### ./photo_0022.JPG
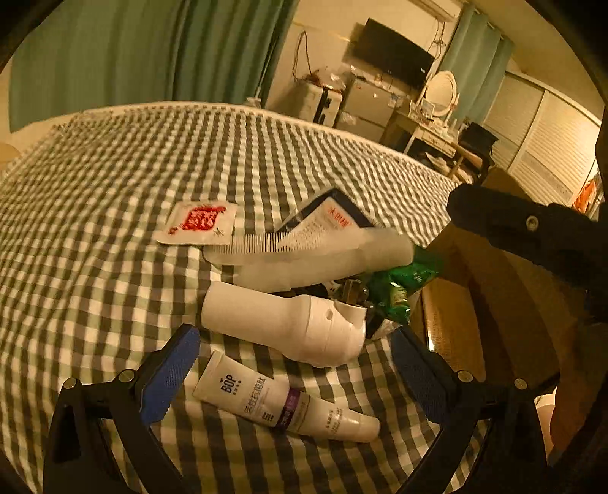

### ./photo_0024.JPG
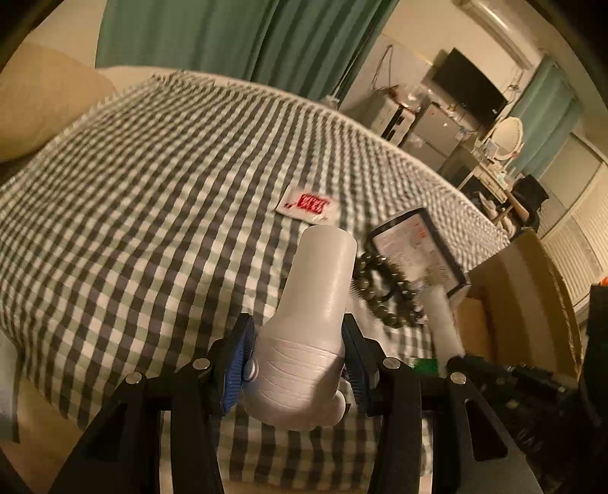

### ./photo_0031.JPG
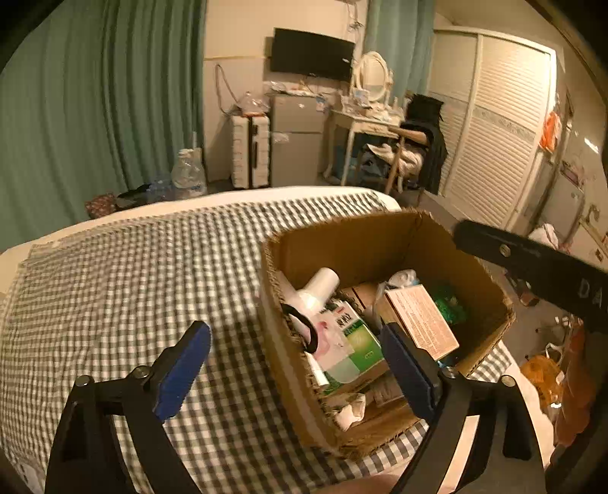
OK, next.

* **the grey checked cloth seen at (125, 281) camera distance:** 14.1 inches
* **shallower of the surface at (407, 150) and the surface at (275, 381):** the surface at (275, 381)
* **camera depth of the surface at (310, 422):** 6.1 inches
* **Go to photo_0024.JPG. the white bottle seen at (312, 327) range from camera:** 3.6 inches
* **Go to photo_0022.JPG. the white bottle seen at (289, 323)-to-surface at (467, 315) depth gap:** 1.7 inches
